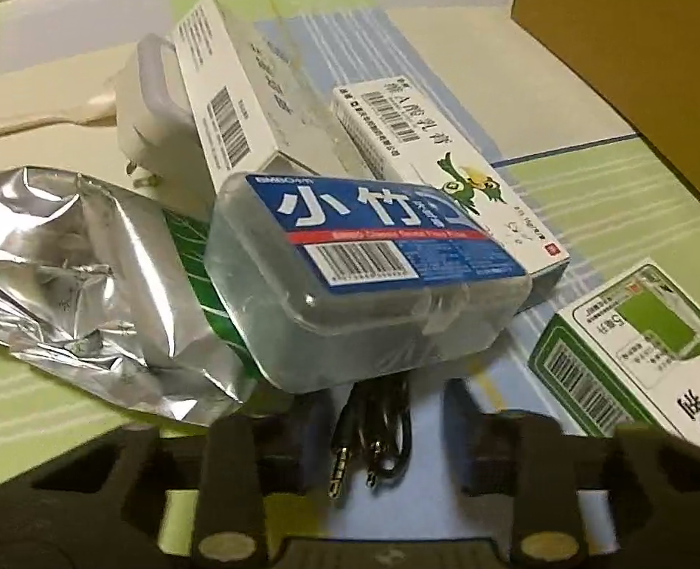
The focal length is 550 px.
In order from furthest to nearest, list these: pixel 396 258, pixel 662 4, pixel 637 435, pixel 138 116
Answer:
pixel 662 4 → pixel 138 116 → pixel 396 258 → pixel 637 435

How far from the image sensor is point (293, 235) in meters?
0.125

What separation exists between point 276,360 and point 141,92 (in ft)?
0.387

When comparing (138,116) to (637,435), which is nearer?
(637,435)

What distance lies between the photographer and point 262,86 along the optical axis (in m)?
0.179

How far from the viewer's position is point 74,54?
0.972ft

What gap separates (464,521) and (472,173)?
13.0 centimetres

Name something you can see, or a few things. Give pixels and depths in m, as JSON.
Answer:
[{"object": "table", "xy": [31, 421], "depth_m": 0.159}]

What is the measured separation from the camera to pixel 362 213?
142 mm

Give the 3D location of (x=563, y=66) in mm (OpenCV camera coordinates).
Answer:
(143, -146, 331)

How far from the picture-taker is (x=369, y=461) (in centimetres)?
15.5

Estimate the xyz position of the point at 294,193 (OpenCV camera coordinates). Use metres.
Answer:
(-0.014, -0.023, 0.137)

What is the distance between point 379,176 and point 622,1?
0.195m

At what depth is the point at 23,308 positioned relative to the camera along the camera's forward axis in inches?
6.43

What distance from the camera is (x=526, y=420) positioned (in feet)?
0.327

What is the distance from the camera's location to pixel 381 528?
149 millimetres

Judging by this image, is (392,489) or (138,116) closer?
(392,489)

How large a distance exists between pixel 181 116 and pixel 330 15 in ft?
0.694
